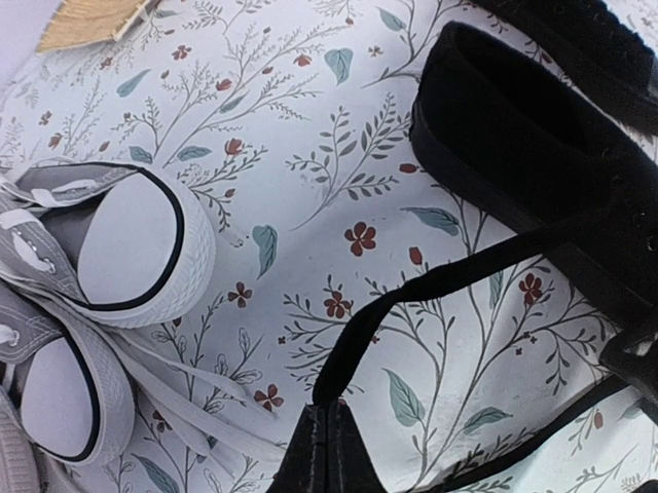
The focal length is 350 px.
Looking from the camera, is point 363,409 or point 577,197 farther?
point 363,409

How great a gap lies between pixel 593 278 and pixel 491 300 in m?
0.057

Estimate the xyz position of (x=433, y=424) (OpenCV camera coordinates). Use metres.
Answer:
(0.052, 0.089, 0.150)

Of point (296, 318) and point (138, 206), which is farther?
point (296, 318)

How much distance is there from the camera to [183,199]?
15.3cm

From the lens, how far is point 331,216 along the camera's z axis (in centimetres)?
18.2

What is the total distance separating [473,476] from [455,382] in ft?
0.175

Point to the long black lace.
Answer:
[453, 272]

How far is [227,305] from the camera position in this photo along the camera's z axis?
17.3 cm

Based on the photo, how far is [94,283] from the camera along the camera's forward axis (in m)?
0.136

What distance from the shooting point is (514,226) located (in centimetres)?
16.5

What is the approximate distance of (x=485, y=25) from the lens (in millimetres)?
216

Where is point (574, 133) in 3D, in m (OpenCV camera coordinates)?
(0.110, -0.048, 0.123)

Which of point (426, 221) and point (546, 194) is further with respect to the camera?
point (426, 221)

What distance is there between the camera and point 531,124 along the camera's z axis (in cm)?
12.8

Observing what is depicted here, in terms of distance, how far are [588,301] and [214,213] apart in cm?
21.8

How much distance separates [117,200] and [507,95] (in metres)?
0.185

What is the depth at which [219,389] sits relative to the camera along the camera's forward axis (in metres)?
0.161
